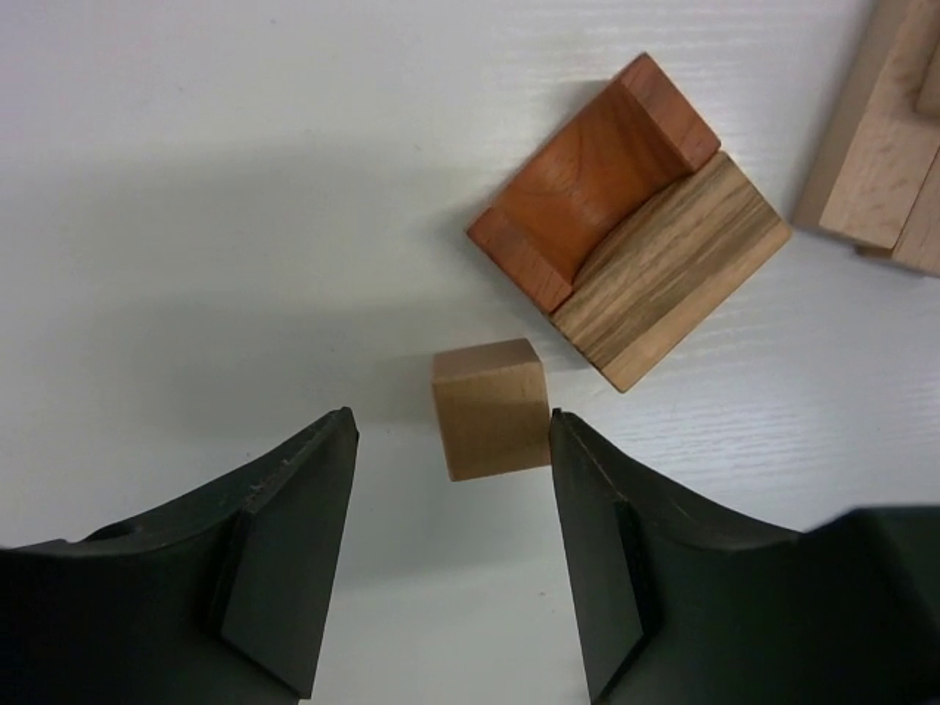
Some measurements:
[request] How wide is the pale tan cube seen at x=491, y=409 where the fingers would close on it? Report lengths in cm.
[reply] 2.9 centimetres.
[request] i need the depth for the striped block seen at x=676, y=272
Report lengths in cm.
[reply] 14.5 centimetres.
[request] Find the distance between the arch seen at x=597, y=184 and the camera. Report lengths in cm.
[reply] 15.7 centimetres.
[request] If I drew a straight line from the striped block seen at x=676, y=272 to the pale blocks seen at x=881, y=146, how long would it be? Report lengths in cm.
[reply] 7.1 centimetres.
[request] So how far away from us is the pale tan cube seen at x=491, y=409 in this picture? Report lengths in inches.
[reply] 6.1 inches.
